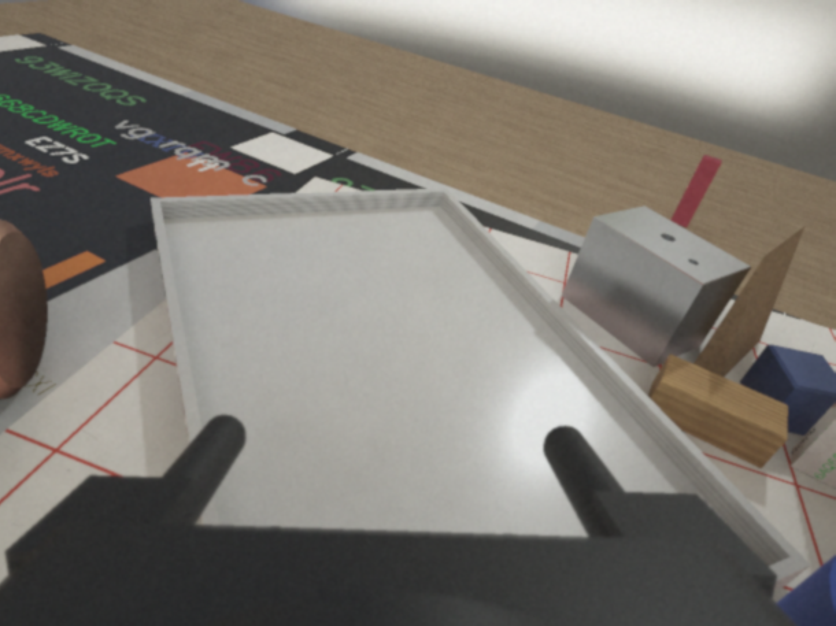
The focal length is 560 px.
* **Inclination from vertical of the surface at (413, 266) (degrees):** 90
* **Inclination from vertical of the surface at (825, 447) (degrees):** 0
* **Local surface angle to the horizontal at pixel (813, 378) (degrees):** 0
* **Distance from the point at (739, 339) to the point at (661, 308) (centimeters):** 4.6
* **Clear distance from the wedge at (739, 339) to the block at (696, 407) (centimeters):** 2.7
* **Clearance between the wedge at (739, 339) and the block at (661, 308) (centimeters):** 0.5
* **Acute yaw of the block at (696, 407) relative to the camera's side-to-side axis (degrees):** 29
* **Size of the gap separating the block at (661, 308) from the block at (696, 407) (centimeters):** 1.4
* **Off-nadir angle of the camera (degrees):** 54
